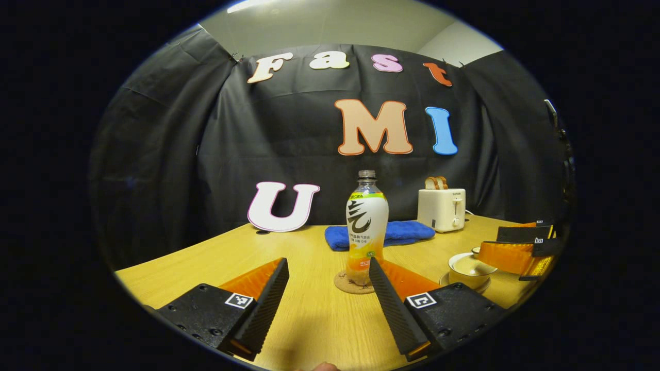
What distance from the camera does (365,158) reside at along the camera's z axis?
2.264ft

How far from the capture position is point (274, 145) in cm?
69.2

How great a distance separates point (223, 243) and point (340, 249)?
33.9 centimetres

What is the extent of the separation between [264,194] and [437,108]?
1.024 m

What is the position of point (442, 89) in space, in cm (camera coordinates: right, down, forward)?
(72.6, -71.9, 67.3)

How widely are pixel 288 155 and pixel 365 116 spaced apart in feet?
1.329

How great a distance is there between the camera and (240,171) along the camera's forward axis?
676 mm

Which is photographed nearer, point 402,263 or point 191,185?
point 402,263

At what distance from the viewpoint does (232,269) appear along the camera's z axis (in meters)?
0.252

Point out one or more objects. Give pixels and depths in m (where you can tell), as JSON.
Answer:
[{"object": "teacup", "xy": [468, 268]}, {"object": "water bottle", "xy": [366, 226]}, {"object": "round cork coaster", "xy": [350, 286], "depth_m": 0.212}]

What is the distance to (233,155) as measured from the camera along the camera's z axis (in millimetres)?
669

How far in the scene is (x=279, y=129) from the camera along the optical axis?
2.264 feet

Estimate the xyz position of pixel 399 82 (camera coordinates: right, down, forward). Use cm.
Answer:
(39.9, -68.5, 68.7)

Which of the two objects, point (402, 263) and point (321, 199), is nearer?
point (402, 263)

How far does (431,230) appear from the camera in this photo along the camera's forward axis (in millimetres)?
398

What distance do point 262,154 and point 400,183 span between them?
2.108ft

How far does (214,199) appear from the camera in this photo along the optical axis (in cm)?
64.5
